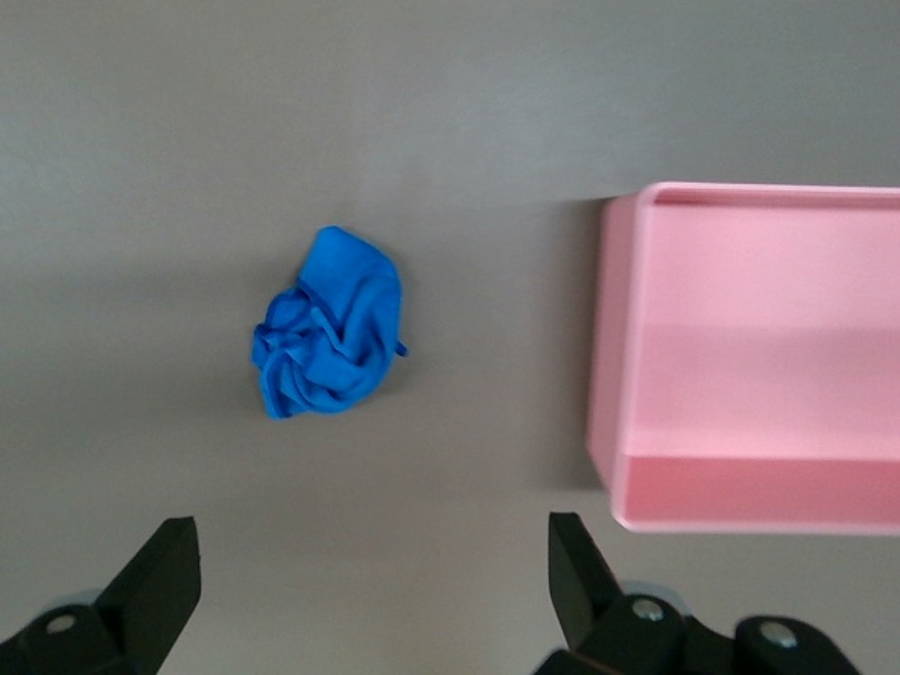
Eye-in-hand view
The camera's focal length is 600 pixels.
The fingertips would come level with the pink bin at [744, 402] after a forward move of 31.9 cm.
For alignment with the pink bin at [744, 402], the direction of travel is right.
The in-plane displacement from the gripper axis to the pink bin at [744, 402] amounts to 28.9 cm right and 5.5 cm down.
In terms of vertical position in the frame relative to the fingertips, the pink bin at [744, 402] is further up.
